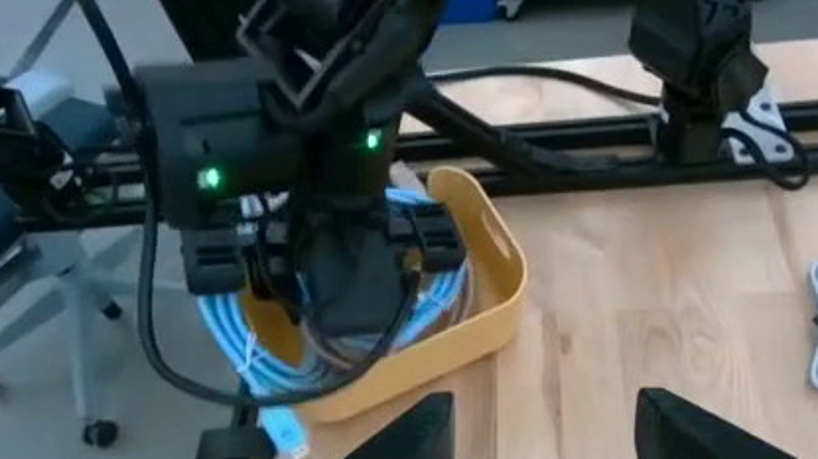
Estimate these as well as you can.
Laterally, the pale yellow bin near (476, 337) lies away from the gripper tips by 1.5 cm left.
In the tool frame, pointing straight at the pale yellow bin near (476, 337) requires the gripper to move down.
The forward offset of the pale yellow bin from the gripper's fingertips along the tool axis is 32.4 cm.
